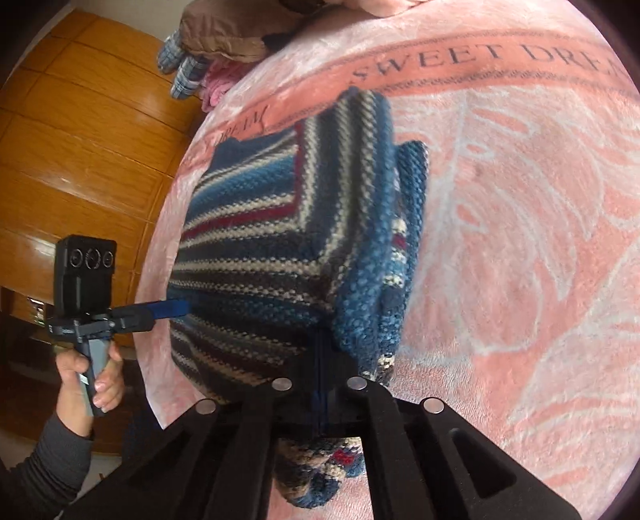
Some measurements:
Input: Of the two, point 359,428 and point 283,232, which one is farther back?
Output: point 283,232
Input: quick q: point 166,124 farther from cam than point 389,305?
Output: yes
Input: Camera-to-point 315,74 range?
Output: ~294 millimeters
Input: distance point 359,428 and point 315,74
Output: ~429 millimeters
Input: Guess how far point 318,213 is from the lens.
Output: ~129 millimeters
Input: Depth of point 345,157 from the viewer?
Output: ~125 millimeters
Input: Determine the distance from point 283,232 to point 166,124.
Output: ~2189 millimeters
